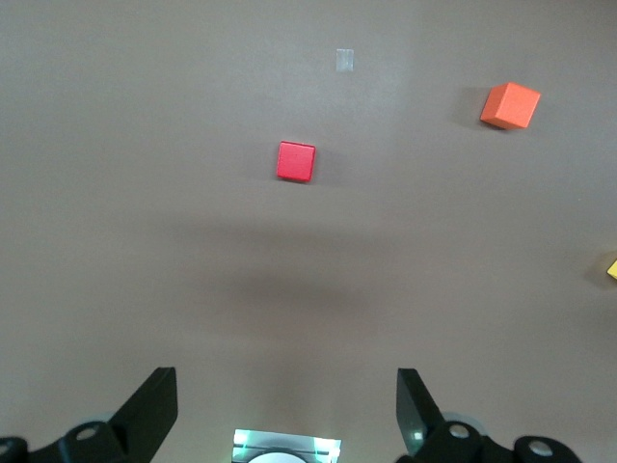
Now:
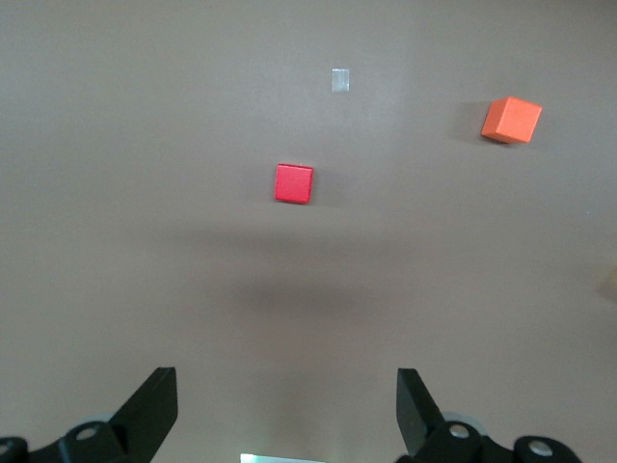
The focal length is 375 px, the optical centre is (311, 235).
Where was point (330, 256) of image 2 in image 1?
[328, 235]
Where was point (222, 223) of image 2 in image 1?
[222, 200]
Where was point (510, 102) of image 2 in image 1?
[510, 88]
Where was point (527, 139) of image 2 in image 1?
[525, 125]
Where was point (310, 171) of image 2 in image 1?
[313, 149]
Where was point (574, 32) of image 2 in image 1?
[574, 21]
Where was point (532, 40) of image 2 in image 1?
[533, 27]
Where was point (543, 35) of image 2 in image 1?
[544, 22]
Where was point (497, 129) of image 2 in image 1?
[496, 115]
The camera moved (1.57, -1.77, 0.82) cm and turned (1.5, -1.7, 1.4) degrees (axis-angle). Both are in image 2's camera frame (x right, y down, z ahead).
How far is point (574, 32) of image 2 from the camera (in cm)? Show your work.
Same point in image 1: (574, 21)
Lens distortion: small
Without the rotation = (574, 21) rotated by (-1.5, 1.7, -1.4) degrees = (582, 23)
Parallax in y = 23 - 32 = -9 px, too small to triangulate
Depth ≈ 51.6 cm
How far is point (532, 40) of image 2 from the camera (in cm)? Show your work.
Same point in image 1: (533, 27)
Lens distortion: small
Without the rotation = (533, 27) rotated by (-1.5, 1.7, -1.4) degrees = (540, 31)
Parallax in y = 31 - 40 = -9 px, too small to triangulate
Depth ≈ 51.8 cm
